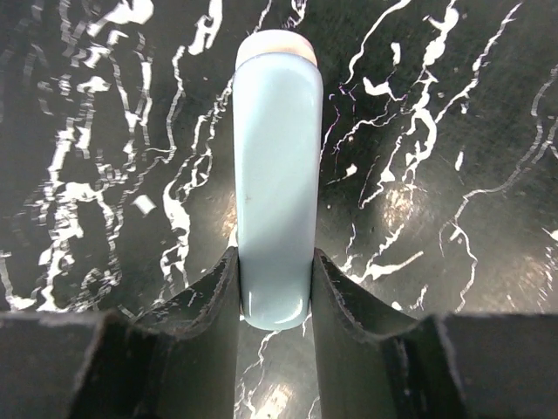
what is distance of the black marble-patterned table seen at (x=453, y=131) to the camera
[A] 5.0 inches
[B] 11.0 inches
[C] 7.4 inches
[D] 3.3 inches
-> C
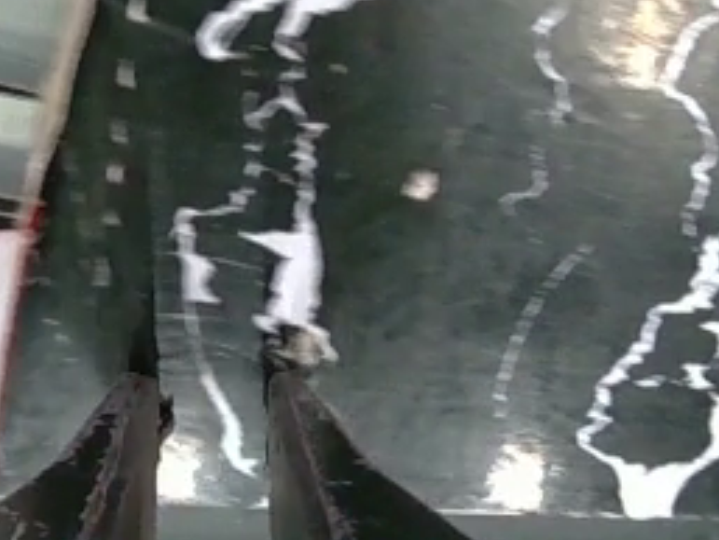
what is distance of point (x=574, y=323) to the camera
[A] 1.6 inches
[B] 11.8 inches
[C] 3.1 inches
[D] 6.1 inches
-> D
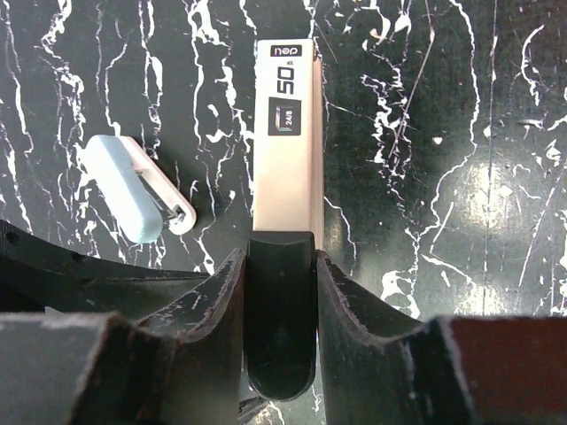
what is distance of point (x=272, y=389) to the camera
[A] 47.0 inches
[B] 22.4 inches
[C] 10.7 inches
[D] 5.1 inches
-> D
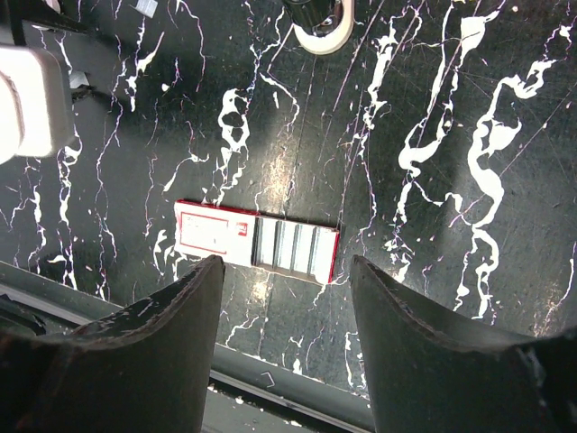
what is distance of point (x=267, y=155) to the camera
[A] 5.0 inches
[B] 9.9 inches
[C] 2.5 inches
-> B
